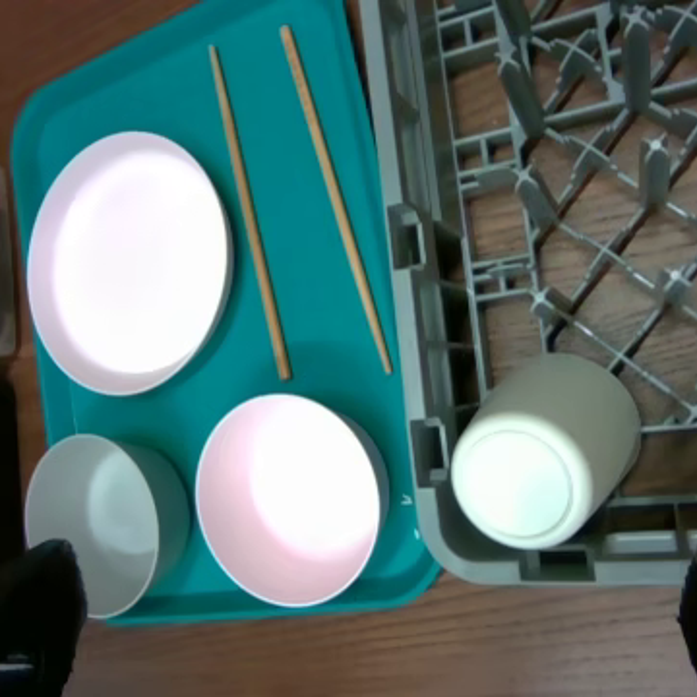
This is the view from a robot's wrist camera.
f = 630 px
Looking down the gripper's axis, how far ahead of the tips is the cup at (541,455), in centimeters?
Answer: 13 cm
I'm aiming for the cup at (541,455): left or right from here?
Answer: right
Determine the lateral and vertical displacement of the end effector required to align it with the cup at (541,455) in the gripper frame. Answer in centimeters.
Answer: right by 6 cm; down by 6 cm
